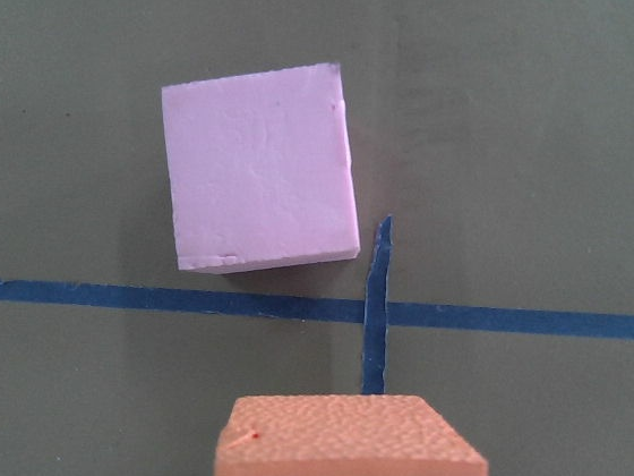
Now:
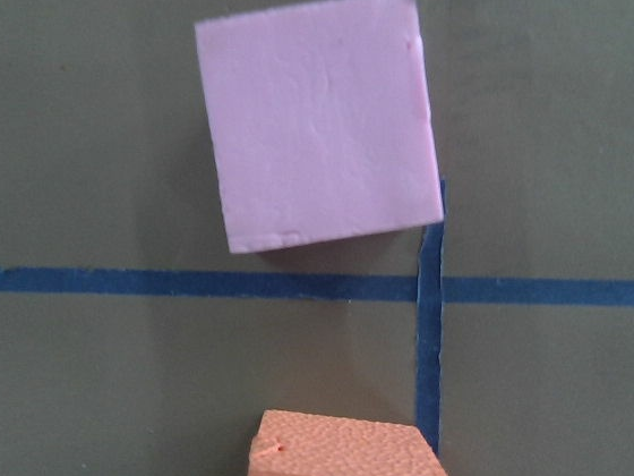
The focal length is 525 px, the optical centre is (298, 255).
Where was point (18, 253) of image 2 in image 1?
[17, 268]
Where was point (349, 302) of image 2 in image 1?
[302, 321]
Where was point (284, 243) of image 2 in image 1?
[224, 263]
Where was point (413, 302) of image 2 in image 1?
[360, 323]
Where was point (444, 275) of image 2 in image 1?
[389, 301]
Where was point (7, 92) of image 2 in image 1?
[18, 130]
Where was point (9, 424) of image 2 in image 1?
out of view
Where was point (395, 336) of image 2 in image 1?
[343, 354]
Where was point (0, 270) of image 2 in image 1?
[1, 282]
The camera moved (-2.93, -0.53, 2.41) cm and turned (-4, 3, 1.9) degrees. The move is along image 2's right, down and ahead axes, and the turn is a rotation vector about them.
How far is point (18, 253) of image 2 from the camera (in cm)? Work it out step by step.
Match in image 1: (17, 268)
Lens distortion: small
Corrected for the turn = (17, 268) rotated by (4, -3, -1.9) degrees = (-19, 241)
Shift in x = -19 − 18 = -37 px
Pixels from centre = -19 − 298 = -317 px
Depth = (focal length × move right − pixels from centre × move ahead) ÷ shift = (525 × (-2.93) − (-317) × 2.41) ÷ (-37) = (-1538.25 − (-763.97)) ÷ (-37) = -774.28 ÷ (-37) = 20.9 cm
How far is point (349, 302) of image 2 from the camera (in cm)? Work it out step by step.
Match in image 1: (302, 321)
Lens distortion: small
Corrected for the turn = (302, 321) rotated by (4, -3, -1.9) degrees = (276, 284)
Shift in x = 276 − 349 = -73 px
Pixels from centre = 276 − 298 = -22 px
Depth = (focal length × move right − pixels from centre × move ahead) ÷ shift = (525 × (-2.93) − (-22) × 2.41) ÷ (-73) = (-1538.25 − (-53.02)) ÷ (-73) = -1485.23 ÷ (-73) = 20.3 cm
